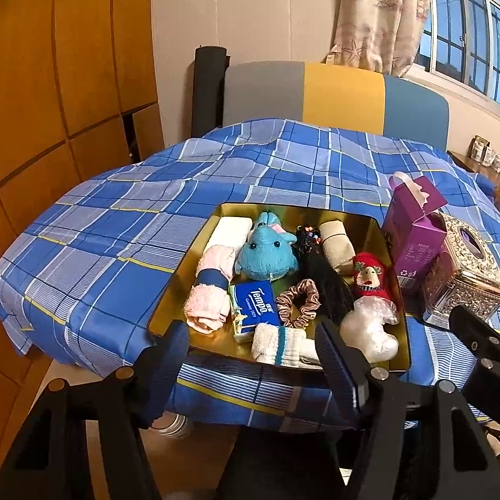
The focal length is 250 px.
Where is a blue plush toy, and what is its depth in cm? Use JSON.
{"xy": [267, 254], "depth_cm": 31.1}
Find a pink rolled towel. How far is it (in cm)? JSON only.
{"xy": [210, 292], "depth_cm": 28.9}
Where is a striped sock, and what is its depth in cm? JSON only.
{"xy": [281, 345], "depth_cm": 22.5}
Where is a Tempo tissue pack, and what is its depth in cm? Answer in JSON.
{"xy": [257, 305], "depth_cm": 28.4}
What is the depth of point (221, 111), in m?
1.104
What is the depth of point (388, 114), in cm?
85.9
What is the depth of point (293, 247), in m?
0.354
